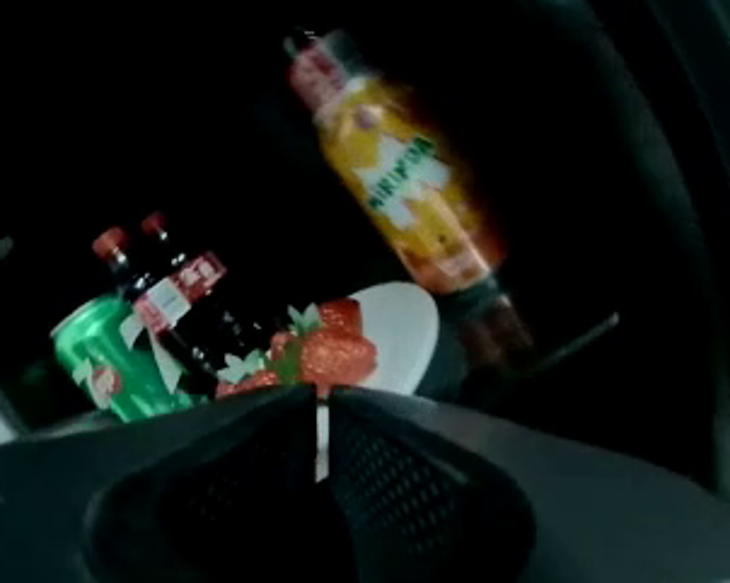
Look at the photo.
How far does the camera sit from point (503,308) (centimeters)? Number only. 17.9
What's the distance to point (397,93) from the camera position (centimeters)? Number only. 14.8
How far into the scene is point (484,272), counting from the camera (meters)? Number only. 0.175
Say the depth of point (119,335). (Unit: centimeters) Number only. 20.5
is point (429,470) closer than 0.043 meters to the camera No.
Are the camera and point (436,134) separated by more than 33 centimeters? No.
